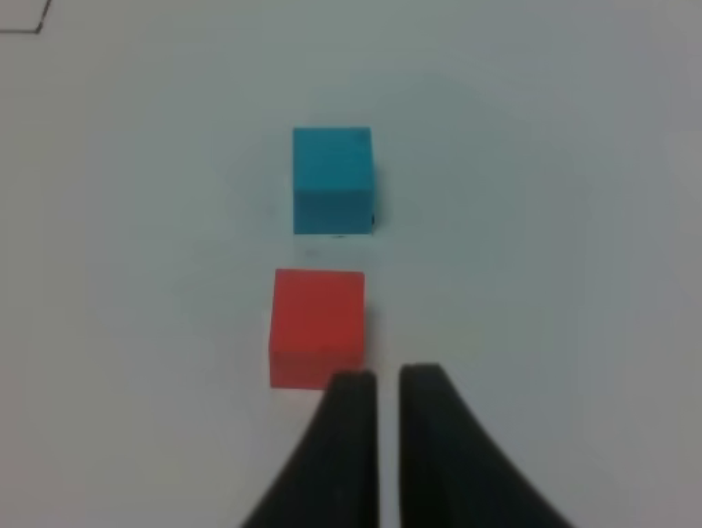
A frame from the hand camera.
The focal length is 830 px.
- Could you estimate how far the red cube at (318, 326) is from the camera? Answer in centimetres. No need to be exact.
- 36 cm
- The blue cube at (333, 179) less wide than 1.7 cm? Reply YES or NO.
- NO
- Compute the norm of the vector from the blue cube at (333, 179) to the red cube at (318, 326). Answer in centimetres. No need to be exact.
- 8 cm
